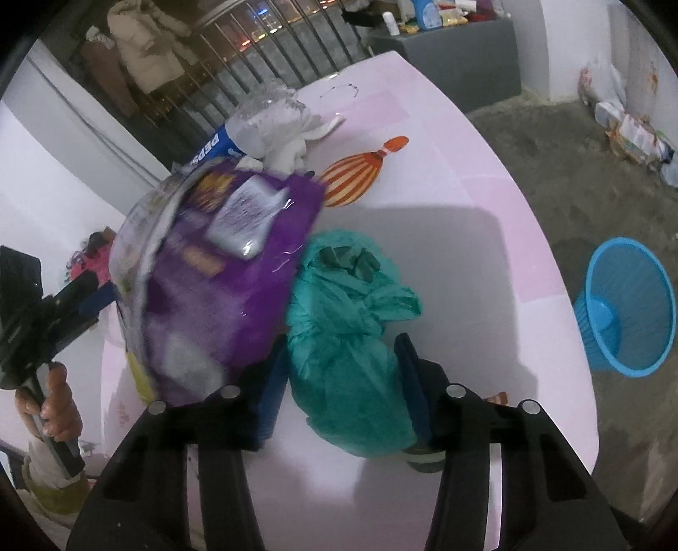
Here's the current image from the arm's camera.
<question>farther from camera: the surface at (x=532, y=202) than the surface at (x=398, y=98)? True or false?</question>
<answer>True.</answer>
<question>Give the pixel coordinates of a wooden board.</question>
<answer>Not found.</answer>
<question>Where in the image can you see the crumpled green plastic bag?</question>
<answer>(x=352, y=339)</answer>
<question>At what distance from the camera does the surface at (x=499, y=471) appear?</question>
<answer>9.3 cm.</answer>
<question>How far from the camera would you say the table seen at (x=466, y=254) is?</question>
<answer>15.6 cm.</answer>
